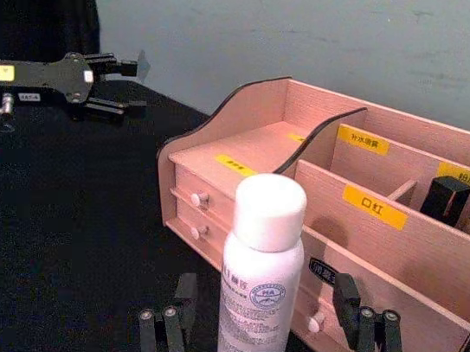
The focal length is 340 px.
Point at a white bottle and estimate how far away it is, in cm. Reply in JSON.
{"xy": [264, 249], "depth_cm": 16.4}
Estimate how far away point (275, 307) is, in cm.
17.9
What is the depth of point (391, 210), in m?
0.24
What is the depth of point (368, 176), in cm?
31.6
